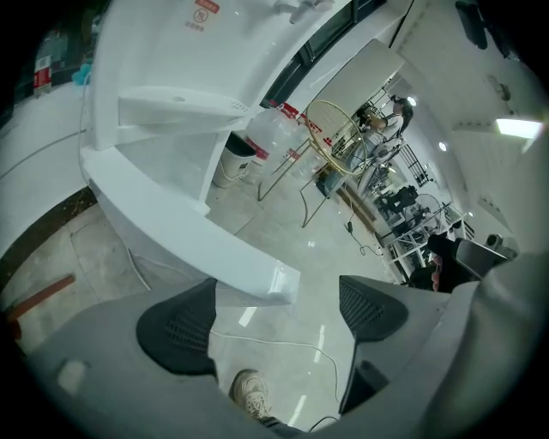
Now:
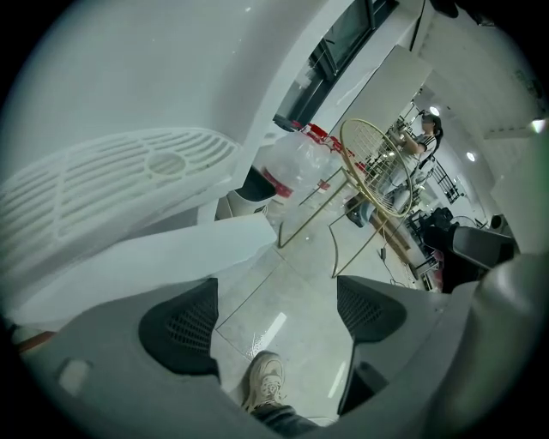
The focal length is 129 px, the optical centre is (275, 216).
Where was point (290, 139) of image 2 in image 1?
[267, 114]
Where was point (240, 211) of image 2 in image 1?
[230, 166]
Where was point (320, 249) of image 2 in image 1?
[292, 206]
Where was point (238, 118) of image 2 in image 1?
[251, 98]
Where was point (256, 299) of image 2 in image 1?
[244, 234]
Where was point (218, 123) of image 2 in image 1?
[243, 99]
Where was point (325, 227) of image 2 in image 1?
[296, 191]
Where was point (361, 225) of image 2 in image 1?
[329, 194]
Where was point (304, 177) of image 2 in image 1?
[277, 142]
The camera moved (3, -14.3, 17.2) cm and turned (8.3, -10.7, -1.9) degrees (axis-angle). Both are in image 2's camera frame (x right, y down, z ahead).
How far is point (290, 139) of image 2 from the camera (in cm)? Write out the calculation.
In image 1: (267, 114)
Lens distortion: too large to triangulate
Depth: about 49.4 cm
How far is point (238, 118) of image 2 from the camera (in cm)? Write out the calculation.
In image 1: (251, 98)
Lens distortion: too large to triangulate
Depth: about 8.9 cm
